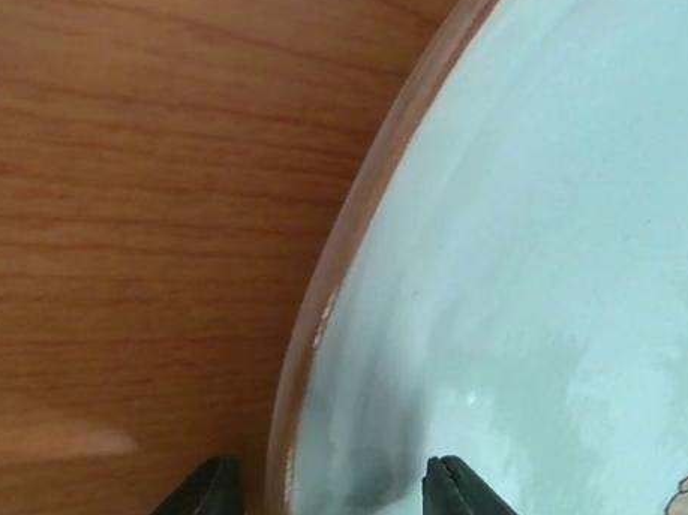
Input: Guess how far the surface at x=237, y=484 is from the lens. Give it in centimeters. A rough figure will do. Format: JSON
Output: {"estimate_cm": 9}
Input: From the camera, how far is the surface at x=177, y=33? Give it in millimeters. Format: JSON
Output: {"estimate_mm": 77}
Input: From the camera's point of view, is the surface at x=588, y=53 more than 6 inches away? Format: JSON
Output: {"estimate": false}
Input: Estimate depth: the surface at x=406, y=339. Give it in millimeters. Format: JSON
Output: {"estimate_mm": 88}
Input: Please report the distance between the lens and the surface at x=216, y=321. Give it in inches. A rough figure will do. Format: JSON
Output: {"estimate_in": 3}
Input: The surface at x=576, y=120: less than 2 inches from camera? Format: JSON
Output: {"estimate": false}
